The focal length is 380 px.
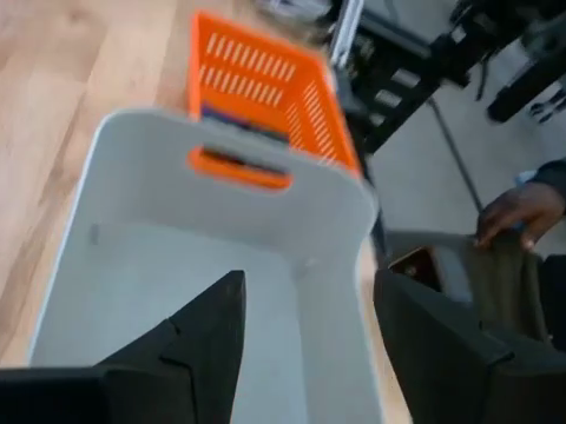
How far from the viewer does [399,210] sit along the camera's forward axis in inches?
72.70

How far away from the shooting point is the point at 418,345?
81 mm

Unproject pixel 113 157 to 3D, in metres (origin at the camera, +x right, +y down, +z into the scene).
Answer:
(-0.076, -0.025, 0.170)

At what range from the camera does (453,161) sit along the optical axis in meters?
2.432

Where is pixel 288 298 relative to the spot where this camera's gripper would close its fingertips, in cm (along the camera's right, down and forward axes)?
(-0.4, 3.4, 12.9)

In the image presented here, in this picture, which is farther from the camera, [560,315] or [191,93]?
[560,315]

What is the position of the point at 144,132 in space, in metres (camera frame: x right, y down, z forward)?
(-0.062, -0.035, 0.168)

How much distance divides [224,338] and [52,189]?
0.592 ft

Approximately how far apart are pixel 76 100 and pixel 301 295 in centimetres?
19.6

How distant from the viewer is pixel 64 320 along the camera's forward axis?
0.176 m

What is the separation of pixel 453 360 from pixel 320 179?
14.6 centimetres

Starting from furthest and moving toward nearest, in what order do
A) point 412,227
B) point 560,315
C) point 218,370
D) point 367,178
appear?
point 412,227
point 560,315
point 367,178
point 218,370

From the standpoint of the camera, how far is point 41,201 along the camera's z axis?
7.96 inches

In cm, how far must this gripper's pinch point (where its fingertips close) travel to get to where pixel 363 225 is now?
10.0

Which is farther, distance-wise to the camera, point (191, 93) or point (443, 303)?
point (191, 93)

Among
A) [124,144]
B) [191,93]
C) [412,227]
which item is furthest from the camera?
[412,227]

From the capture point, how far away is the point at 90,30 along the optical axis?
0.295m

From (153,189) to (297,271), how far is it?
10.2 cm

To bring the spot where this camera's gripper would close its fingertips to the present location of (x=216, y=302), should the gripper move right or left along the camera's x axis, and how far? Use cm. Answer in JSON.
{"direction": "left", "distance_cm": 2.2}

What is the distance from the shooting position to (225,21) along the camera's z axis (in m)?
0.282

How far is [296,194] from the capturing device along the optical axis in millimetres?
216

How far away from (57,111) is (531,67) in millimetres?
458

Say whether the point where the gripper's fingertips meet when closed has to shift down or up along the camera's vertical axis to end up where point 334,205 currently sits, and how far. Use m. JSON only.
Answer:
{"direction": "up", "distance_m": 0.024}

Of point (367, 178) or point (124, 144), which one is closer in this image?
point (124, 144)

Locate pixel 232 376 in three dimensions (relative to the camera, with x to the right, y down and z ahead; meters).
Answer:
(-0.011, 0.037, 0.086)

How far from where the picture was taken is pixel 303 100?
1.062 feet

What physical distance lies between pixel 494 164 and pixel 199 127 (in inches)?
116.30
